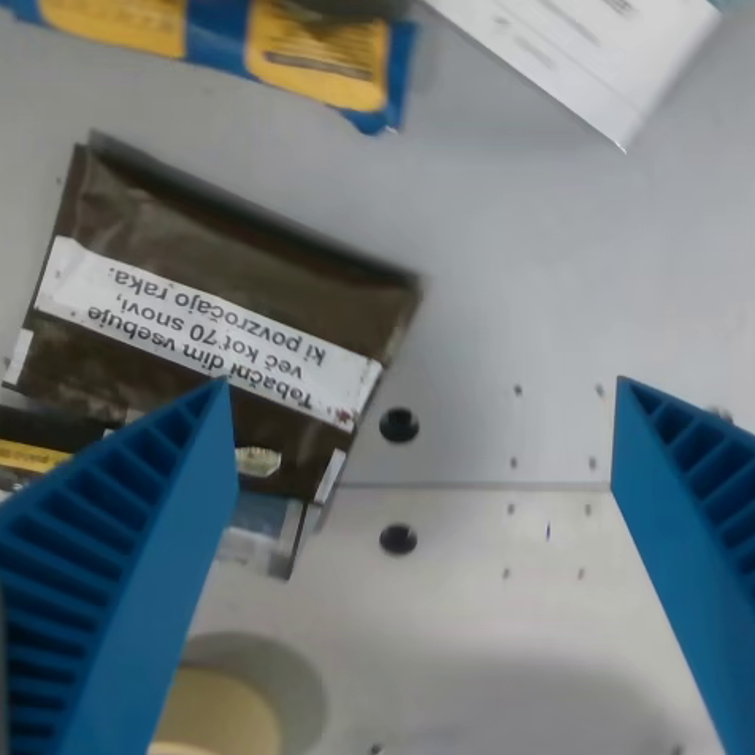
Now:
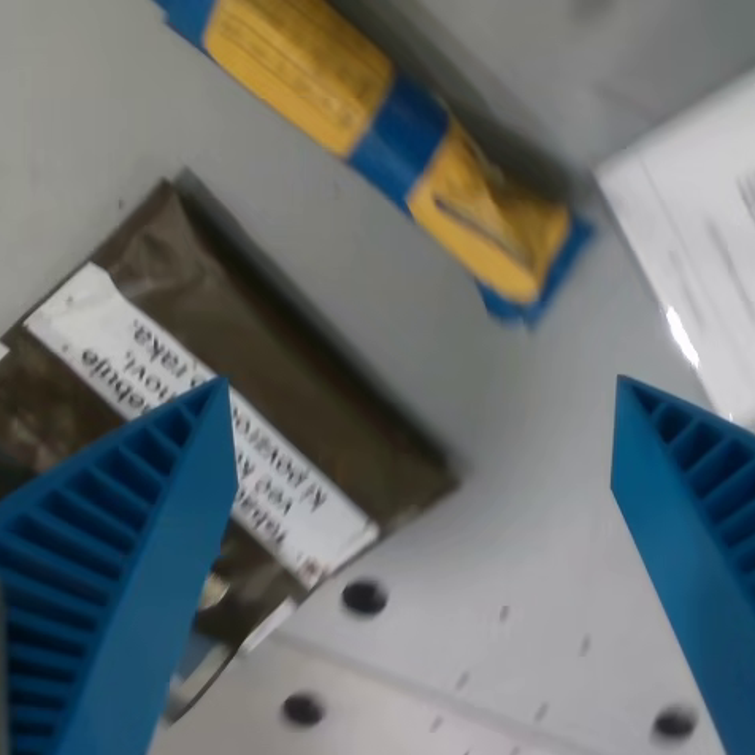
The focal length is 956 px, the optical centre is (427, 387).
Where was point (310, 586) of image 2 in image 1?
[349, 431]
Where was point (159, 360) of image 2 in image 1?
[143, 292]
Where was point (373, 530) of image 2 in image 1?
[375, 365]
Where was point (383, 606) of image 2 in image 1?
[417, 425]
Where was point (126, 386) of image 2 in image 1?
[131, 325]
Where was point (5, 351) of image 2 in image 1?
[31, 334]
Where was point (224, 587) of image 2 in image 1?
[277, 456]
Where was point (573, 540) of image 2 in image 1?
[542, 303]
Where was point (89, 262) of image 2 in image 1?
[56, 236]
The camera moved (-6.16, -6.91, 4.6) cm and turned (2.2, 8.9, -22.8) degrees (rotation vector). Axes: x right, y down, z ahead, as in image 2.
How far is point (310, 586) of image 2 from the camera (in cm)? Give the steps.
Match in image 1: (349, 431)
Lens distortion: small
Without the rotation = (349, 431) rotated by (-2.2, -8.9, 22.8) degrees = (181, 404)
Disparity in y = 404 - 586 = -182 px
Pixels from centre = 404 - 387 = 17 px
Depth = (focal length * move down - pixels from centre * move ahead) / disparity = (956 * (-6.91) - 17 * 4.6) / (-182) = (-6605.96 - 78.2) / (-182) = -6684.16 / (-182) = 36.7 cm
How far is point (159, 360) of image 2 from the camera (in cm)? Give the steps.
Match in image 1: (143, 292)
Lens distortion: small
Without the rotation = (143, 292) rotated by (-2.2, -8.9, 22.8) degrees = (35, 186)
Disparity in y = 186 - 360 = -174 px
Pixels from centre = 186 - 387 = -201 px
Depth = (focal length * move down - pixels from centre * move ahead) / disparity = (956 * (-6.91) - (-201) * 4.6) / (-174) = (-6605.96 - (-924.6)) / (-174) = -5681.36 / (-174) = 32.7 cm
